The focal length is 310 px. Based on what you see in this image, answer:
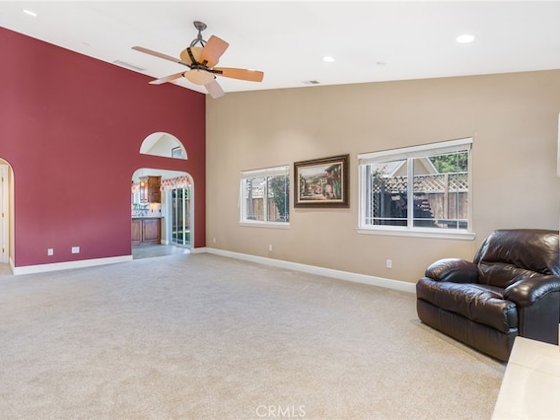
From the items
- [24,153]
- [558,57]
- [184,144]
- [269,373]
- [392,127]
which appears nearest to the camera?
[269,373]

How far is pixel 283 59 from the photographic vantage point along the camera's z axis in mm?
4147

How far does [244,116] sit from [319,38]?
390 centimetres

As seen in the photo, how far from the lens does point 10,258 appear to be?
655 cm

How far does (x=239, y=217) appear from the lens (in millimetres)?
7275

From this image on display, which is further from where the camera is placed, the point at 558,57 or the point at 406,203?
the point at 406,203

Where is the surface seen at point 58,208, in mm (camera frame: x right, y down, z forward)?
(-4238, -25, 5872)

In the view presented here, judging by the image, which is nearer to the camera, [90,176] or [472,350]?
[472,350]

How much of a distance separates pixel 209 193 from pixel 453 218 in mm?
5757

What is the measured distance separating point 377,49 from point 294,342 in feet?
10.2

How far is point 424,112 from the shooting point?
423 centimetres

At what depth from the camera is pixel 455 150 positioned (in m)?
4.02

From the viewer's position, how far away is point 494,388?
212 centimetres

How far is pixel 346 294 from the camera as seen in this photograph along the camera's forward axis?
432cm

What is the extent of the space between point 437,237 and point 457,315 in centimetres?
155

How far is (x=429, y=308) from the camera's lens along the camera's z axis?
122 inches

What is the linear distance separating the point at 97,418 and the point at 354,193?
4224 mm

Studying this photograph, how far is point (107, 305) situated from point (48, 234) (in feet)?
9.96

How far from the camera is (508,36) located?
8.82 ft

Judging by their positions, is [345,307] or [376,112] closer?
[345,307]

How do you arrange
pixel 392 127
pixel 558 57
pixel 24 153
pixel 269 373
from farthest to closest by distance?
pixel 24 153, pixel 392 127, pixel 558 57, pixel 269 373

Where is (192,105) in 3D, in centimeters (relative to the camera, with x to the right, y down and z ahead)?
(-222, -264, 787)

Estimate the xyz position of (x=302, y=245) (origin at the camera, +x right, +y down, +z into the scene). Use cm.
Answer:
(41, 66, 586)
